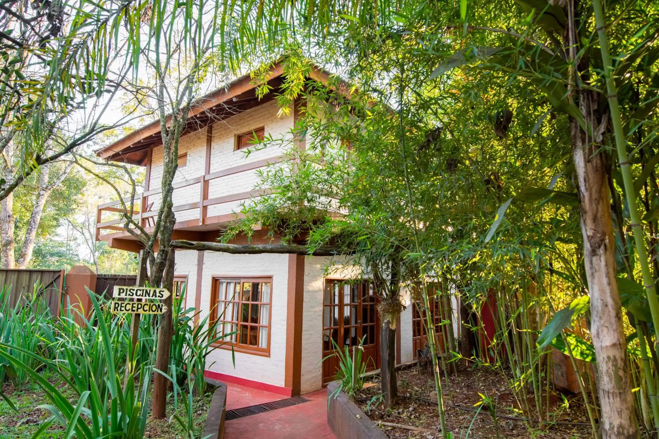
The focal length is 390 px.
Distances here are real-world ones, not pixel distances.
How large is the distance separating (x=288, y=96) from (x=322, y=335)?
377cm

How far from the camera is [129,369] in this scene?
7.43ft

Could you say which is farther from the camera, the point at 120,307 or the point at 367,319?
the point at 367,319

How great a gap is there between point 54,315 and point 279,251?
12.8ft

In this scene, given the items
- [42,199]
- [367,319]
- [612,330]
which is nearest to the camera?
[612,330]

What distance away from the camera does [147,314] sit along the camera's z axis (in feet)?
10.00

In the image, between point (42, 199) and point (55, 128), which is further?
point (42, 199)

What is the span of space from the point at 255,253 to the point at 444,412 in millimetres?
2220

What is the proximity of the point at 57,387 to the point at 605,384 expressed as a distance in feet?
13.1

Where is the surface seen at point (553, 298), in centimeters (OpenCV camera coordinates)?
(151, 53, 264)

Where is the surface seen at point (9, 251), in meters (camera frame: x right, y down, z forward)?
(-7.90, 0.78, 9.70)

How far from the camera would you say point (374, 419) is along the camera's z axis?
3.32 metres

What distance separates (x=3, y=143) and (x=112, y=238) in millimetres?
6145

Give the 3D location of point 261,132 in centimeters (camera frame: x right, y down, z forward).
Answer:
(-112, -142, 640)

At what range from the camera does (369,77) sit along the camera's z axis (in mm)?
2324

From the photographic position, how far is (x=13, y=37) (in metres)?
1.92

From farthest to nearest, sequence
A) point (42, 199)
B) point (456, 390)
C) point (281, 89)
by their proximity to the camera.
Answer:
point (42, 199)
point (281, 89)
point (456, 390)

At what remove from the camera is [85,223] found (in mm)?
18094

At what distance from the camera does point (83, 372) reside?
245cm

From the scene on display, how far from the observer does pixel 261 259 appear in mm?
5949

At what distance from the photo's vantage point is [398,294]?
3.85m

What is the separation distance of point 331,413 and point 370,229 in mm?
2172
